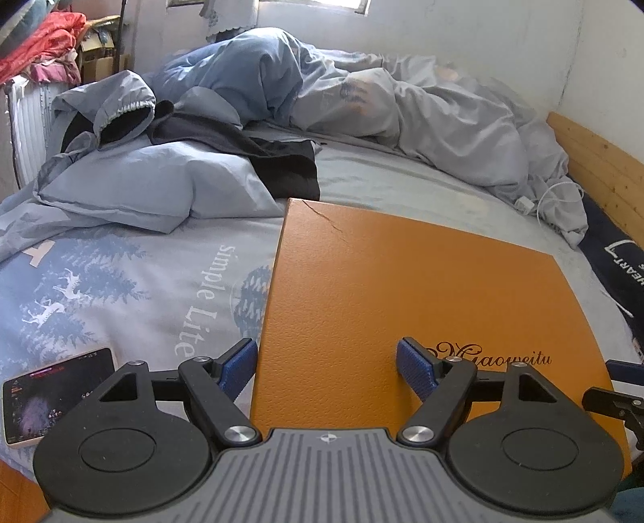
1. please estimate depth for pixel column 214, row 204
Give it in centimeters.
39.9 cm
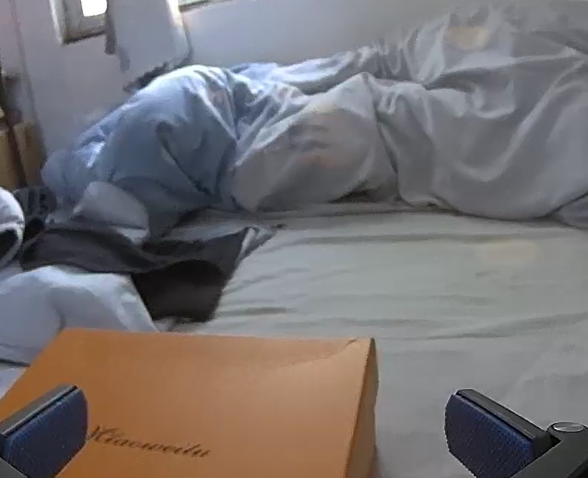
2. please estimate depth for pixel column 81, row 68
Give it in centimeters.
127.0 cm
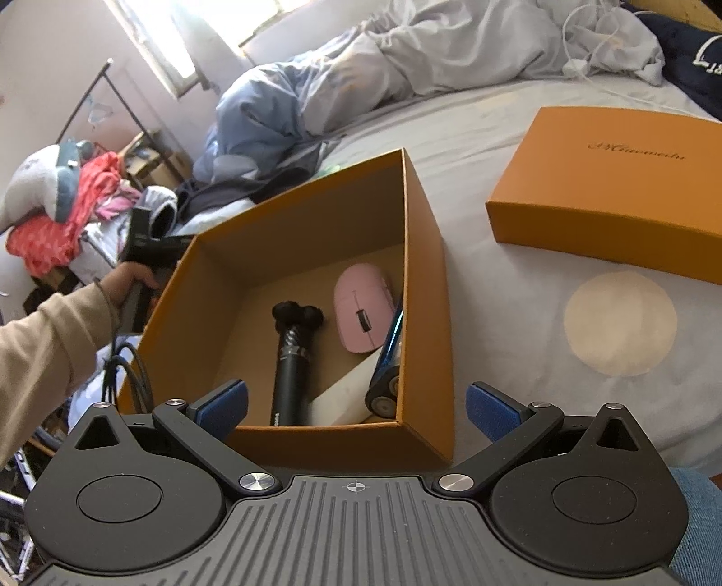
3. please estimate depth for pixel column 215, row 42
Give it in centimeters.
98.5 cm
